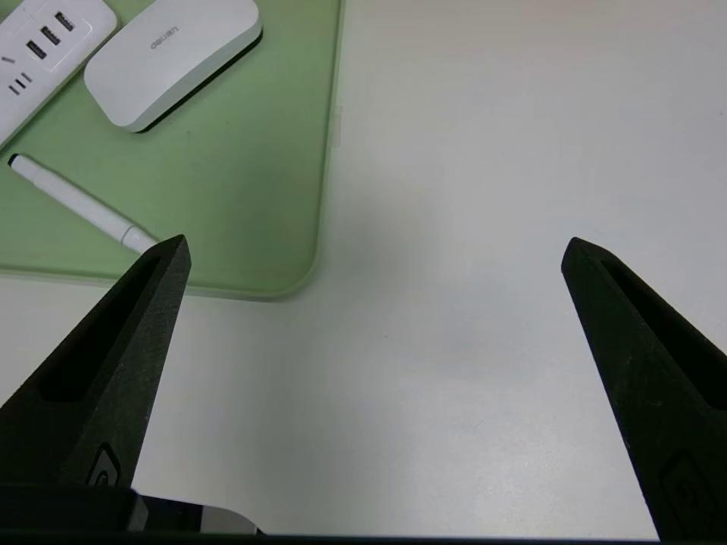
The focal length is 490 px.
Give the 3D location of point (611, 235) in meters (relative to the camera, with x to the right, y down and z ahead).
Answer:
(0.158, -0.024, 0.325)

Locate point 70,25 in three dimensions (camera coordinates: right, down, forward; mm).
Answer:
(-213, -180, 343)

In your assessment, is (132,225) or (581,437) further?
(132,225)

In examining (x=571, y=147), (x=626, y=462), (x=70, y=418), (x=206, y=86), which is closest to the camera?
(x=70, y=418)

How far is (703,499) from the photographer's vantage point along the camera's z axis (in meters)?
0.071

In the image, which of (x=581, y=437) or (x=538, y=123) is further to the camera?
(x=538, y=123)

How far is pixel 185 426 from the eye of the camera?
1.077ft

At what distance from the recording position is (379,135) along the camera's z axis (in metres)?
0.345

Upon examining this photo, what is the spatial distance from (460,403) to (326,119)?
214mm

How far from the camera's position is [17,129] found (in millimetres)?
358

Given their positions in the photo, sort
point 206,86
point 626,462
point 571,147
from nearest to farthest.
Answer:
point 626,462 → point 571,147 → point 206,86

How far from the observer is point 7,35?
0.340 metres

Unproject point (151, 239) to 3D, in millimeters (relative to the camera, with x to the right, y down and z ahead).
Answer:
(-149, -23, 336)

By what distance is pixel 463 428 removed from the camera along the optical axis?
0.316 meters

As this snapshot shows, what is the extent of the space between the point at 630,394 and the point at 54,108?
426 mm

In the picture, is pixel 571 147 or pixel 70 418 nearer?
pixel 70 418

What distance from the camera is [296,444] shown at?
32.2 centimetres

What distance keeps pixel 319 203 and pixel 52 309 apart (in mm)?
212

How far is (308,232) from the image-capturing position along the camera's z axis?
0.339 m

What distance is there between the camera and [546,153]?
1.100ft

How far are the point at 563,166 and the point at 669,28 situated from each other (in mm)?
118

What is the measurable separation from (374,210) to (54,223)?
0.239 meters

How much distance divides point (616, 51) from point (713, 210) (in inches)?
4.83
